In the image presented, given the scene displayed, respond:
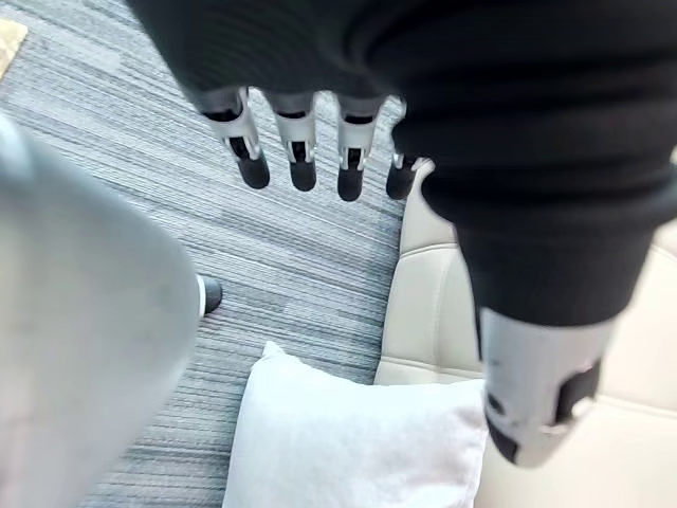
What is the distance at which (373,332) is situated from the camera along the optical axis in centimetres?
65.6

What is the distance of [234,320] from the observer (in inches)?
22.13

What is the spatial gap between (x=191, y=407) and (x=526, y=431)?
56.7 cm

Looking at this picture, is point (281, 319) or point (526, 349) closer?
point (526, 349)

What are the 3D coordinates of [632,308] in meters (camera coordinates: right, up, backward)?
(0.317, -0.049, -0.354)

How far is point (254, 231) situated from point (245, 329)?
181 mm

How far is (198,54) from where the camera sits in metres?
0.067

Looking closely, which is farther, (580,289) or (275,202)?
(275,202)

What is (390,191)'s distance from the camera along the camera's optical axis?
0.580 feet

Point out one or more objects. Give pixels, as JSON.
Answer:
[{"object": "cream sofa", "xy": [417, 318]}, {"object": "white cushion", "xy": [350, 443]}]

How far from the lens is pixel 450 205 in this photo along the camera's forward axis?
57mm

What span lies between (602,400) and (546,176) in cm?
36.9

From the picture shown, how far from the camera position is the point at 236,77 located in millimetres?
74

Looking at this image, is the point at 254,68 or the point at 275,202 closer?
the point at 254,68

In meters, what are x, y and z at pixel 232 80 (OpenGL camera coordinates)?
(-0.027, 0.044, -0.076)

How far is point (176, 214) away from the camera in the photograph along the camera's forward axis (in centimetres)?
52.5

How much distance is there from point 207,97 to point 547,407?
4.46 inches

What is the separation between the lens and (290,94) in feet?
0.260
